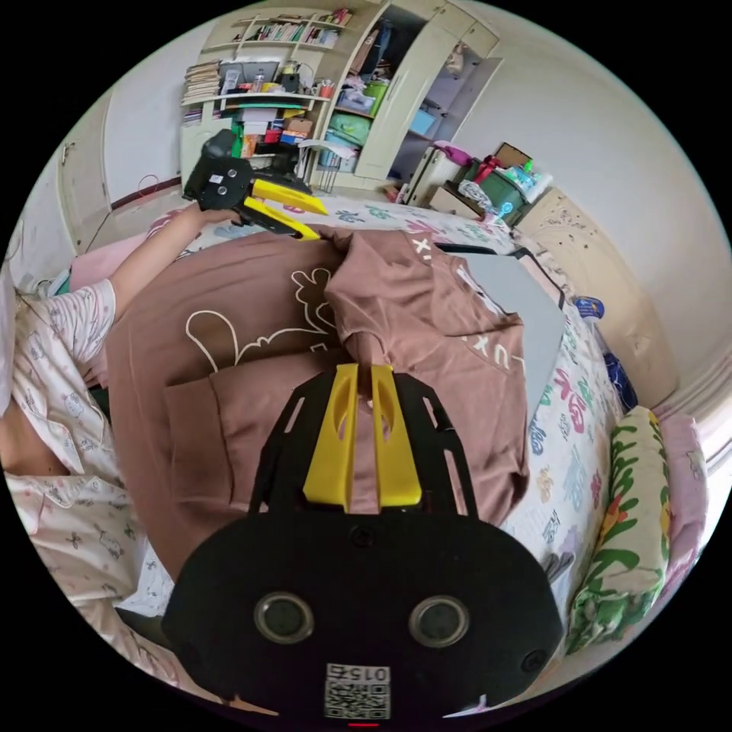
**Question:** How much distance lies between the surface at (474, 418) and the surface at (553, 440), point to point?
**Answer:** 37.8 cm

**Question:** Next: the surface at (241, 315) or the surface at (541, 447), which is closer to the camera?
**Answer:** The surface at (241, 315)

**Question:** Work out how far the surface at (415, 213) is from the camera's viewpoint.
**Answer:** 97.6 cm

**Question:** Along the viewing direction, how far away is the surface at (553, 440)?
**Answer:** 49.6 cm

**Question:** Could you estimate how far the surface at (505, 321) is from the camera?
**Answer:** 63.3 cm

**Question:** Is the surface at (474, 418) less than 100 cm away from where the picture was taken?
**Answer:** Yes

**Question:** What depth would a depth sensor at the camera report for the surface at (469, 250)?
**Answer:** 91.9 cm

